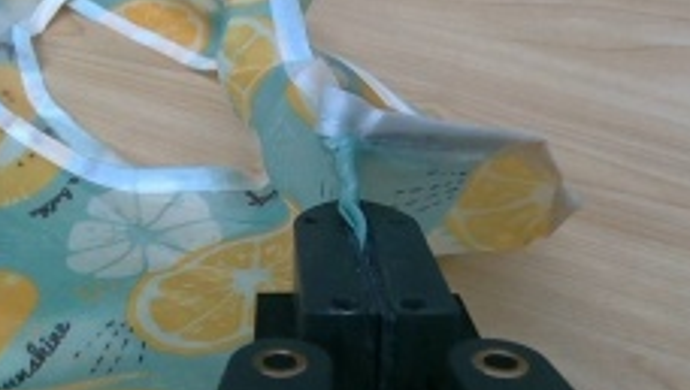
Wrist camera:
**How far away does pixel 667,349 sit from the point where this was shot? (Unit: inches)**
approx. 7.0 inches

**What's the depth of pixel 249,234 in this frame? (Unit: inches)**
approx. 7.9 inches

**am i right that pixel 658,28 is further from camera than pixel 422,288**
yes

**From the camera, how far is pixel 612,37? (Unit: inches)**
approx. 9.6 inches

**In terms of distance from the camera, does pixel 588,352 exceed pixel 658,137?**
no

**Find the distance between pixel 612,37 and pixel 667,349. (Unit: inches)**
approx. 4.6 inches

